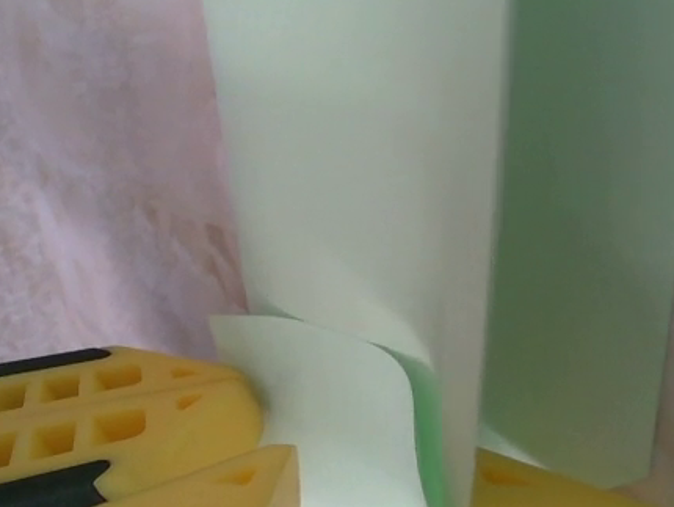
To point the jaws dead-on at the paper at (x=351, y=93), how much should they move horizontally and vertically in the end effector's frame? Give it in inches.
You'd go 0.1 inches left and 2.0 inches up.
The paper at (x=351, y=93): how far in front of the fingers, along the direction the hand points? Give it in inches.
Around 1.2 inches forward.
